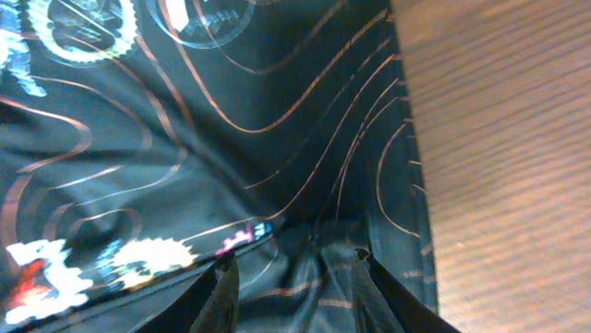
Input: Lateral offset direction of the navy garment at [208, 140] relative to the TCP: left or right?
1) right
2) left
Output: 2
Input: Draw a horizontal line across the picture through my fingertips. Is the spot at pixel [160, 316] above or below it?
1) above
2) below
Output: 2
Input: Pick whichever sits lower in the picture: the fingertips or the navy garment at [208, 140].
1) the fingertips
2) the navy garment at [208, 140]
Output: 1
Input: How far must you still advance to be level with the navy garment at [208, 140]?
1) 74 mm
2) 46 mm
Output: 2
